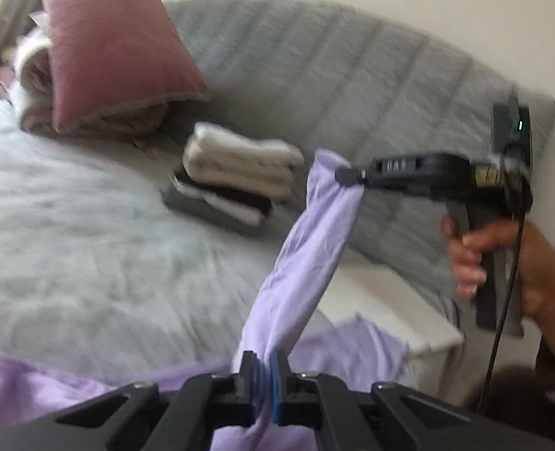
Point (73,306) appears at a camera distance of 28 centimetres.
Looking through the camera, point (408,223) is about 78 centimetres away.
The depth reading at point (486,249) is 24 centimetres.
